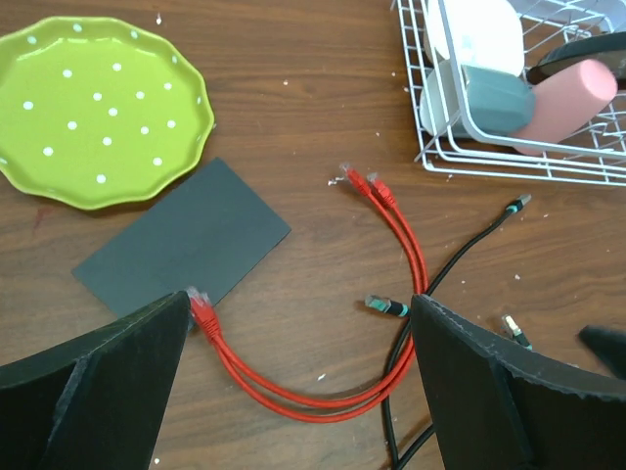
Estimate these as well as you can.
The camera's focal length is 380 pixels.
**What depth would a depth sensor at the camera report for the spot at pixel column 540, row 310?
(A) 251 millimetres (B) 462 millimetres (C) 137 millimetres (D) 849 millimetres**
(B)

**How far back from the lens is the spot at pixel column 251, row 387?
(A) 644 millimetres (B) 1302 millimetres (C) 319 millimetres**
(C)

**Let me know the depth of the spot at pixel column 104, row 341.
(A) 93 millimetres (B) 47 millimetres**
(A)

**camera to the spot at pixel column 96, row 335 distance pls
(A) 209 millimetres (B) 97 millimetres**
(B)

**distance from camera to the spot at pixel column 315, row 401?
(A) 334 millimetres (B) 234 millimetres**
(A)

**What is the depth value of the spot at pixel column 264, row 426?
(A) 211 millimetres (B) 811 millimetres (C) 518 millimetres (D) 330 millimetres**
(D)

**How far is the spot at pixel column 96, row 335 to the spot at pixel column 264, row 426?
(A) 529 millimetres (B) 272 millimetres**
(B)

